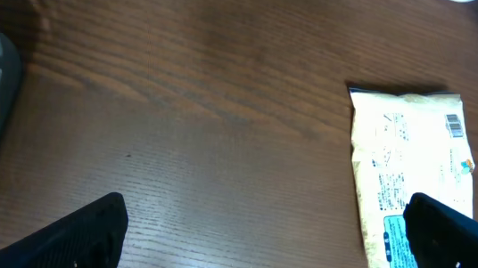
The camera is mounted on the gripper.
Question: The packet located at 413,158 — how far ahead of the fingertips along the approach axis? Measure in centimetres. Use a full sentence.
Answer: Moving straight along its axis, the tool tip reaches the level of the packet located at 413,158 after 17.6 centimetres.

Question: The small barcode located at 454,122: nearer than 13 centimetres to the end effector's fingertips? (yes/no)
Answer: no

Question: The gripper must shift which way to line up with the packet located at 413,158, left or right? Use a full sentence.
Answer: The lateral correction needed for the packet located at 413,158 is to the right.

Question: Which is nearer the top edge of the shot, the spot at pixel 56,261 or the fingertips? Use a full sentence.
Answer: The fingertips are nearer the top of the shot than the spot at pixel 56,261.

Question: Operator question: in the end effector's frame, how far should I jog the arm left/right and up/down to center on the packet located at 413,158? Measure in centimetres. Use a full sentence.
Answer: The in-plane displacement from the gripper axis to the packet located at 413,158 amounts to 15.6 centimetres right and 10.6 centimetres down.

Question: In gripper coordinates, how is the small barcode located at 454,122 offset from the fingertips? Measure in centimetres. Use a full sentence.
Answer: The hand-frame displacement from the fingertips to the small barcode located at 454,122 is 19.8 centimetres right, 7.2 centimetres down and 19.1 centimetres forward.

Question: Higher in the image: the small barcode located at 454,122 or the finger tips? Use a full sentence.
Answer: In the image, the small barcode located at 454,122 appears higher than the finger tips.

